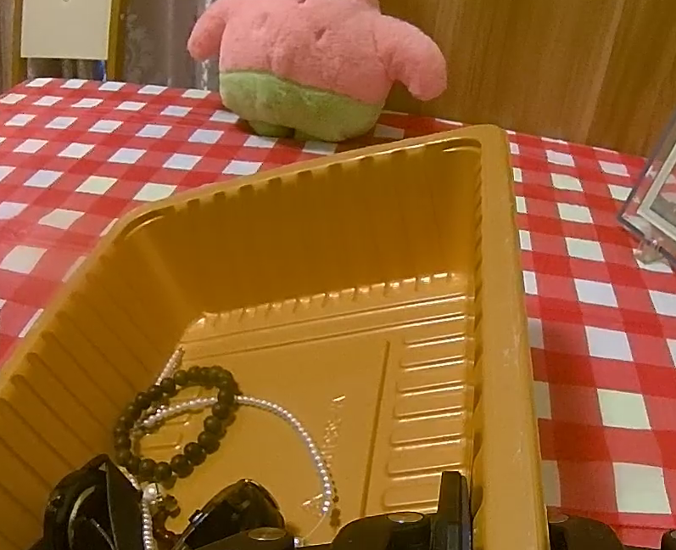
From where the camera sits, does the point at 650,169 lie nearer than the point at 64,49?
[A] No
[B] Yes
[B] Yes

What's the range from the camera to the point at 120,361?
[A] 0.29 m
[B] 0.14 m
[A] 0.29 m

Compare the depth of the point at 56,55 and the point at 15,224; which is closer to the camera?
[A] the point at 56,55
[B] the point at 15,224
[B] the point at 15,224

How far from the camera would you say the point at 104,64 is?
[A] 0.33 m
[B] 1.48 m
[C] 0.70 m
[B] 1.48 m

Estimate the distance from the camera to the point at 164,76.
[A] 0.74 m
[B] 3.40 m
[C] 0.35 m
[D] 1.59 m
[D] 1.59 m

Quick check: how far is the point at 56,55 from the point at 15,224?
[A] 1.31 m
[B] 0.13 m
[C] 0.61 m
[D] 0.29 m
[A] 1.31 m

